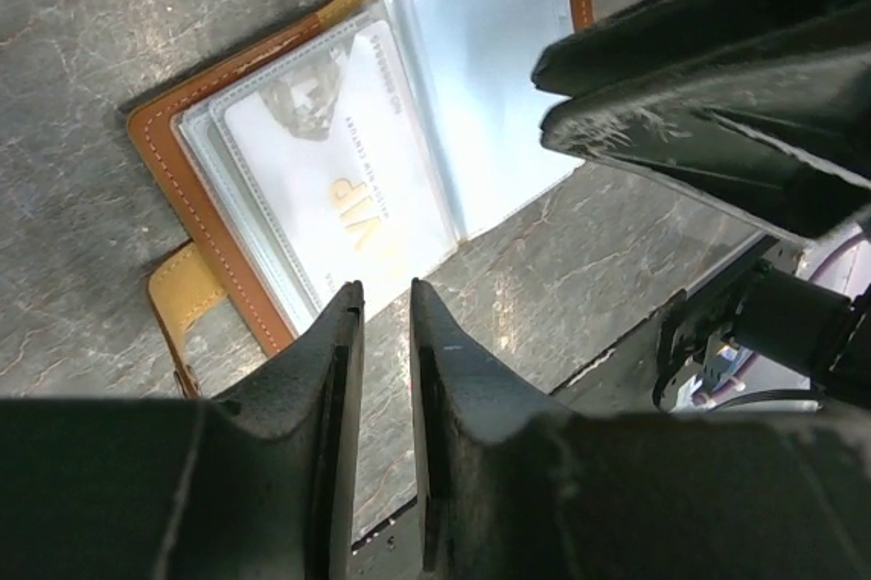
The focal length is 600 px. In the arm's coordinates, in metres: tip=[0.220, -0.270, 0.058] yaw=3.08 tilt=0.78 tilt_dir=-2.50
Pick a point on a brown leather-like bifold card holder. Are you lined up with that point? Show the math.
Brown leather-like bifold card holder: at (358, 143)
Where the gripper would land if lowered straight down: (303, 241)
Error right in the picture ≈ 0.020 m
Error up in the picture ≈ 0.027 m
Picture right, in the arm's axes = (cos(yaw), sin(yaw)) = (cos(3.08), sin(3.08)) = (-0.998, 0.062)
Picture up, in the arm's axes = (-sin(yaw), cos(yaw)) = (-0.062, -0.998)
Move = error right * picture right + error up * picture up = 0.020 * (-0.998, 0.062) + 0.027 * (-0.062, -0.998) = (-0.022, -0.026) m
New position = tip + move = (0.220, -0.270) + (-0.022, -0.026) = (0.198, -0.296) m
Length of the move = sqrt((-0.022)^2 + (-0.026)^2) = 0.034 m
Lined up (within 0.02 m)? 0.034 >= 0.02, so no
